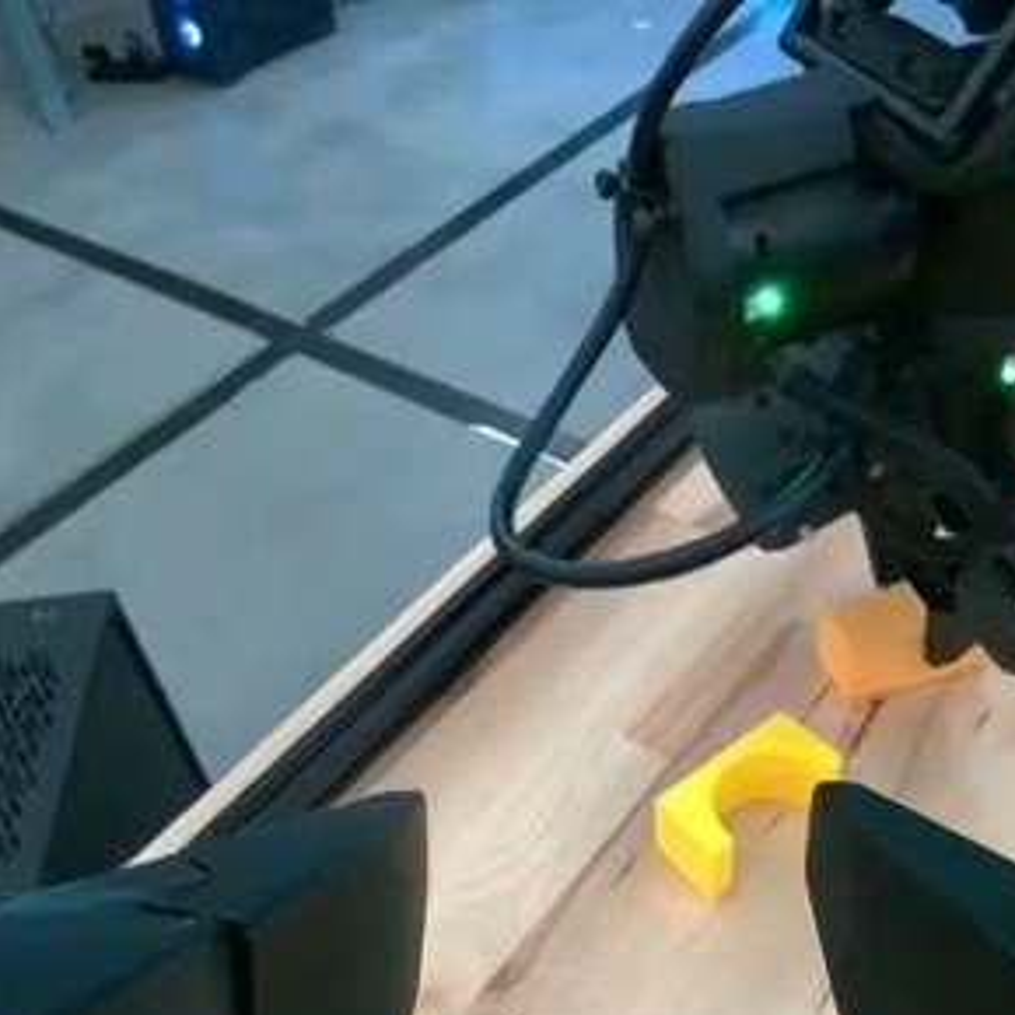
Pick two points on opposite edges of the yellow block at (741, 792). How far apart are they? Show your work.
Real size: about 6.6 cm
Edges: (674, 862), (803, 729)
Apparent size = sqrt((803 - 674)^2 + (862 - 729)^2) = 185 px
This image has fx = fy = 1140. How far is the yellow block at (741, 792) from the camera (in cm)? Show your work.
Distance = focal length * real size / apparent size = 1140 * 6.6 / 185 = 40.7 cm
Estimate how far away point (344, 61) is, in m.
3.29
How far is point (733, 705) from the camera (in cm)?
45.4
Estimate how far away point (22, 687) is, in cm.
87.8
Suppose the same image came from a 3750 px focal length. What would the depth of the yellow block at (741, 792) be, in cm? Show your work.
Distance = focal length * real size / apparent size = 3750 * 6.6 / 185 = 133.8 cm
